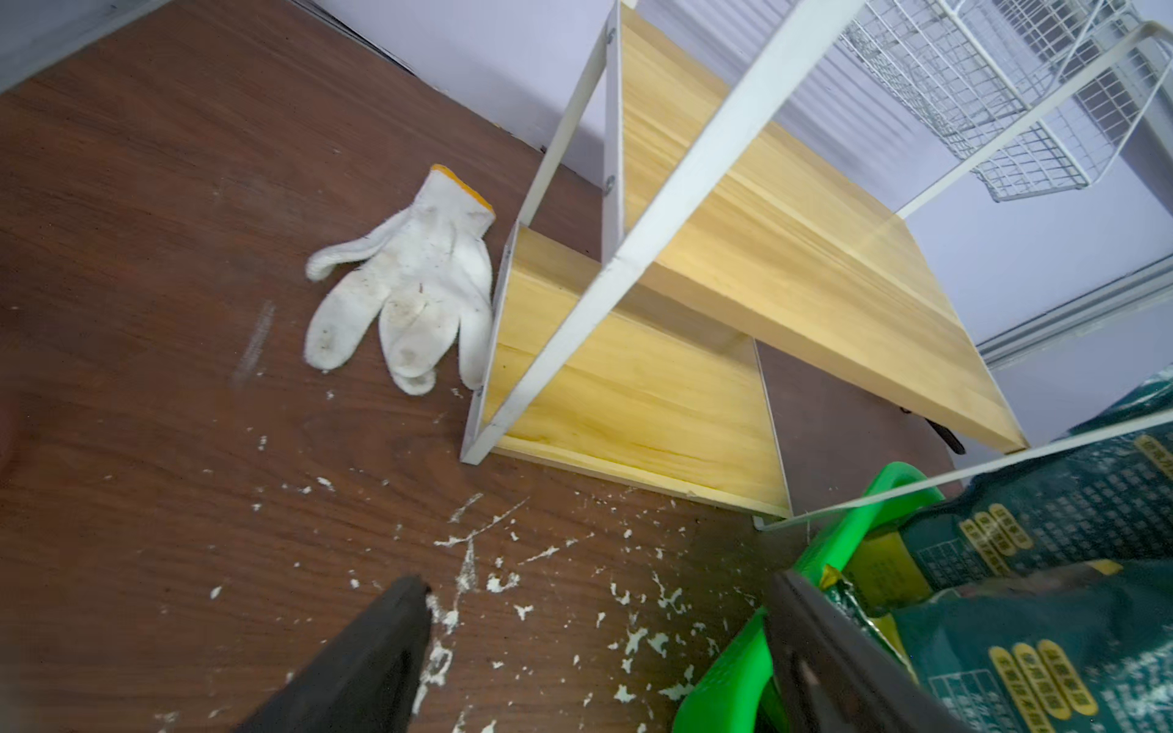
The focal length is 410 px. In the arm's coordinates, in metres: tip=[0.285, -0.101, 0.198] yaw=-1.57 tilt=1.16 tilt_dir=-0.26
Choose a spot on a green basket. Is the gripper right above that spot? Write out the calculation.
Green basket: pixel (718, 708)
Where the gripper would land: (419, 641)
Offset right in the picture ≈ 0.137 m
Offset up in the picture ≈ -0.028 m
Picture right, in the arm's axes = (cos(yaw), sin(yaw)) = (cos(-1.57), sin(-1.57)) = (0.001, -1.000)
Picture up, in the arm's axes = (-sin(yaw), cos(yaw)) = (1.000, 0.001)
Move = offset right × picture right + offset up × picture up = 0.137 × (0.001, -1.000) + (-0.028) × (1.000, 0.001) = (-0.028, -0.137) m
Target = tip + move = (0.285, -0.101) + (-0.028, -0.137) = (0.257, -0.238) m
Distance to move = √((-0.028)² + (-0.137)²) = 0.140 m
Lined up (within 0.02 m)? 0.140 ≥ 0.02, so no
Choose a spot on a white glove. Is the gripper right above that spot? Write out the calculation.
White glove: pixel (425, 276)
Where the gripper would land: (419, 641)
Offset right in the picture ≈ -0.050 m
Offset up in the picture ≈ 0.217 m
Picture right, in the arm's axes = (cos(yaw), sin(yaw)) = (cos(-1.57), sin(-1.57)) = (0.001, -1.000)
Picture up, in the arm's axes = (-sin(yaw), cos(yaw)) = (1.000, 0.001)
Move = offset right × picture right + offset up × picture up = -0.050 × (0.001, -1.000) + 0.217 × (1.000, 0.001) = (0.217, 0.050) m
Target = tip + move = (0.285, -0.101) + (0.217, 0.050) = (0.502, -0.051) m
Distance to move = √(0.217² + 0.050²) = 0.223 m
Lined up (within 0.02 m)? 0.223 ≥ 0.02, so no
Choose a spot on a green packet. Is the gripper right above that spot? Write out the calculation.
Green packet: pixel (1045, 652)
Where the gripper would land: (419, 641)
Offset right in the picture ≈ 0.269 m
Offset up in the picture ≈ -0.008 m
Picture right, in the arm's axes = (cos(yaw), sin(yaw)) = (cos(-1.57), sin(-1.57)) = (0.001, -1.000)
Picture up, in the arm's axes = (-sin(yaw), cos(yaw)) = (1.000, 0.001)
Move = offset right × picture right + offset up × picture up = 0.269 × (0.001, -1.000) + (-0.008) × (1.000, 0.001) = (-0.008, -0.269) m
Target = tip + move = (0.285, -0.101) + (-0.008, -0.269) = (0.277, -0.370) m
Distance to move = √((-0.008)² + (-0.269)²) = 0.269 m
Lined up (within 0.02 m)? 0.269 ≥ 0.02, so no
